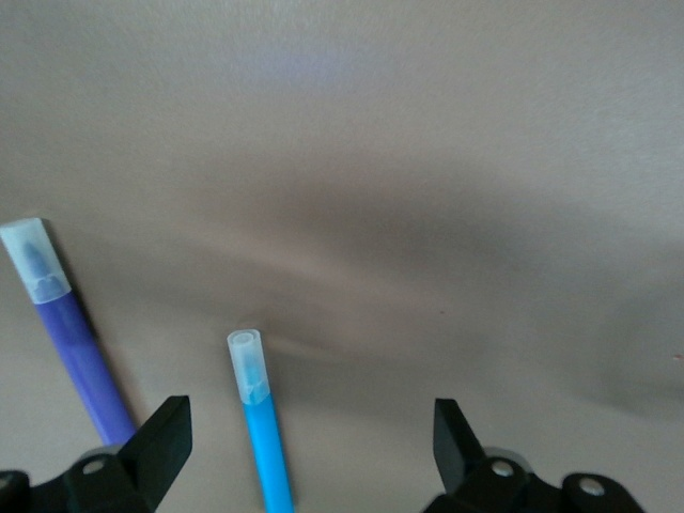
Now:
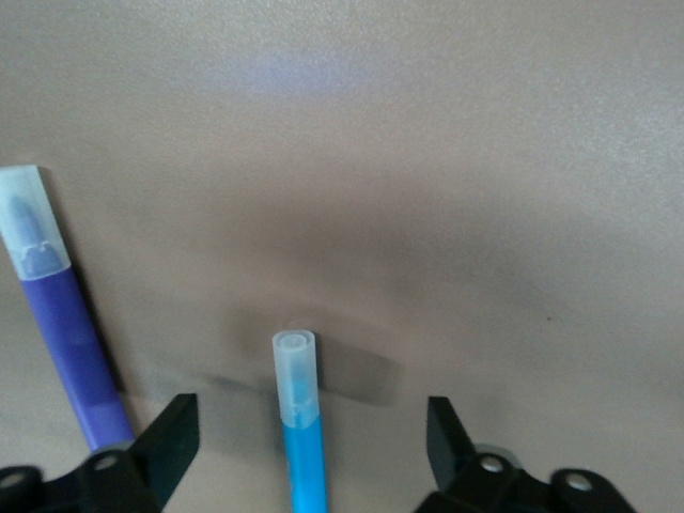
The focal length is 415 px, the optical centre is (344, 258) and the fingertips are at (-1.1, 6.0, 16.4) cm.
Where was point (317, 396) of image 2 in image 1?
[267, 378]
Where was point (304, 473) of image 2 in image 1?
[261, 439]
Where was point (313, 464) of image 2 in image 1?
[268, 431]
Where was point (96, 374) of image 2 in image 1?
[97, 373]
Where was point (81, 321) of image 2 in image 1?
[82, 333]
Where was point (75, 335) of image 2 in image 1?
[79, 346]
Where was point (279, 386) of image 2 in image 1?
[236, 372]
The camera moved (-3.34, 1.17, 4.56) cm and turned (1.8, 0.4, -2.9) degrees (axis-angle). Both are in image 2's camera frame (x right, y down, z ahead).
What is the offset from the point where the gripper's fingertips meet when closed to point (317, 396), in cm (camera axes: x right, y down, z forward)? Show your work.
In image 1: (267, 378)
Lens distortion: small
Without the rotation = (267, 378) rotated by (-1.8, -0.4, 2.9) degrees = (257, 388)
Disparity in x = 257 - 317 = -60 px
Pixels from centre = 257 - 344 = -87 px
Depth = (focal length × move right - pixels from centre × move ahead) / disparity = (415 × (-3.34) - (-87) × 4.56) / (-60) = (-1386.1 - (-396.72)) / (-60) = -989.38 / (-60) = 16.5 cm
Right of the camera = (x - centre x) × depth / focal length = (317 - 344) × 16.5 / 415 = -1.1 cm
Down from the camera = (y - centre y) × depth / focal length = (396 - 258) × 16.5 / 415 = 5.5 cm
From the fingertips = (right, down, depth) - fingertips = (-1.1, 5.5, 16.5) - (-1.1, 6.0, 16.4) = (0.0, -0.5, 0.1) cm
Between the fingers? yes
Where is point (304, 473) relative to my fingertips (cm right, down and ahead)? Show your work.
In image 1: (261, 439)
Lens distortion: small
Without the rotation = (261, 439) rotated by (-1.8, -0.4, 2.9) degrees = (247, 450)
Disparity in x = 247 - 304 = -57 px
Pixels from centre = 247 - 344 = -97 px
Depth = (focal length × move right - pixels from centre × move ahead) / disparity = (415 × (-3.34) - (-97) × 4.56) / (-57) = (-1386.1 - (-442.32)) / (-57) = -943.78 / (-57) = 16.6 cm
Right of the camera = (x - centre x) × depth / focal length = (304 - 344) × 16.6 / 415 = -1.6 cm
Down from the camera = (y - centre y) × depth / focal length = (473 - 258) × 16.6 / 415 = 8.6 cm
From the fingertips = (right, down, depth) - fingertips = (-1.6, 8.6, 16.6) - (-1.1, 6.0, 16.4) = (-0.5, 2.6, 0.2) cm
Between the fingers? no
